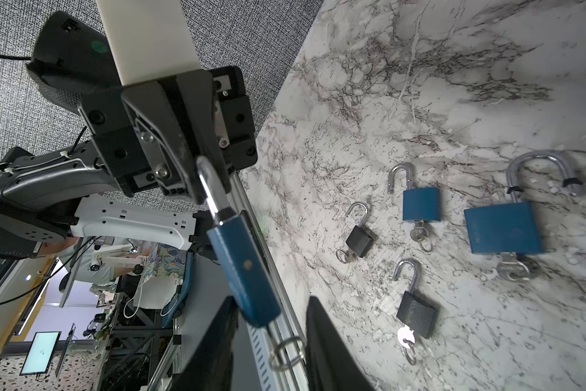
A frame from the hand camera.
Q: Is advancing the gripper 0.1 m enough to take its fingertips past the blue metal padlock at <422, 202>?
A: No.
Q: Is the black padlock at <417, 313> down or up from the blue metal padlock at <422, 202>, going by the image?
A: Down.
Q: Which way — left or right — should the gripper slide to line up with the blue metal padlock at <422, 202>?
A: Right.
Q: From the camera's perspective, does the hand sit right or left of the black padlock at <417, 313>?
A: Left.
